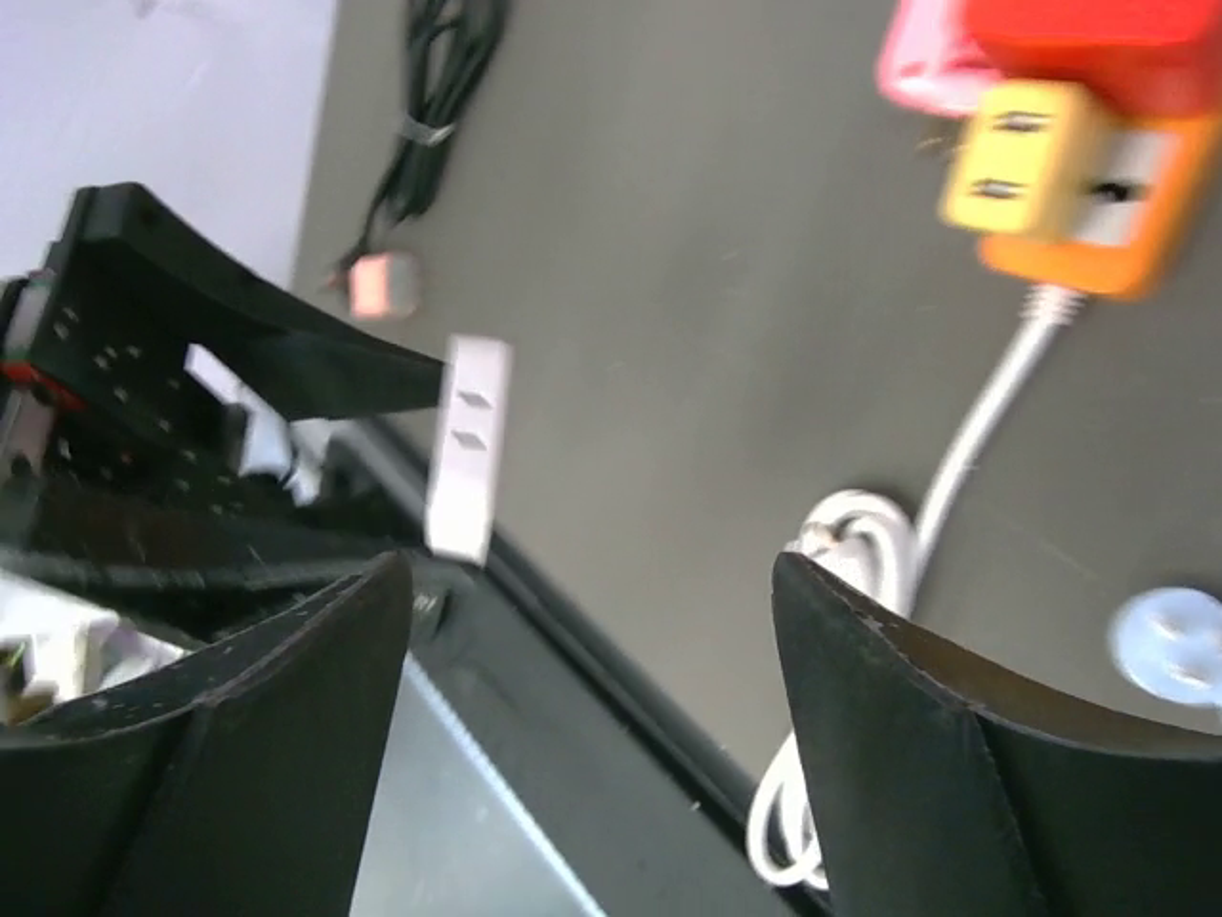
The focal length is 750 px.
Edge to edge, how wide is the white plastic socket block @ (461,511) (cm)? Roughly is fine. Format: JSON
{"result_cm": 2}
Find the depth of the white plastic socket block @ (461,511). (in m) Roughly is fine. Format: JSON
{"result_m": 0.20}
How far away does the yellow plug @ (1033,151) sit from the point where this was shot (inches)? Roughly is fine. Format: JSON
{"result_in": 8}
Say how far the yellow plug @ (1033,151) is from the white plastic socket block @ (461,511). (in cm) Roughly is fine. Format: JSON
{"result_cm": 19}
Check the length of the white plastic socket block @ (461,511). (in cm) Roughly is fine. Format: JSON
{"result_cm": 6}
